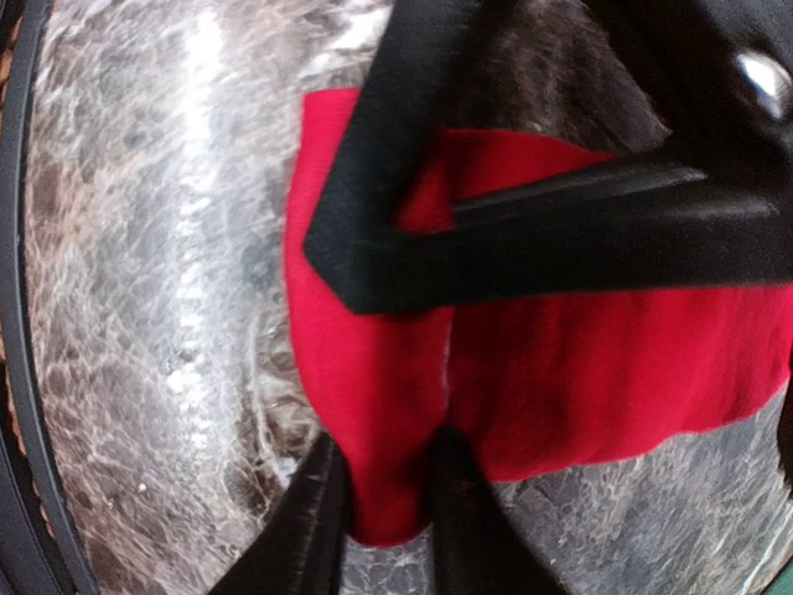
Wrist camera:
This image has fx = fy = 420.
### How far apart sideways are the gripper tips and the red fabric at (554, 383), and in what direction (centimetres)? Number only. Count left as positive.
-3.7

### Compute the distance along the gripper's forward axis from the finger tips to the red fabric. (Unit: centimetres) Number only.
1.4

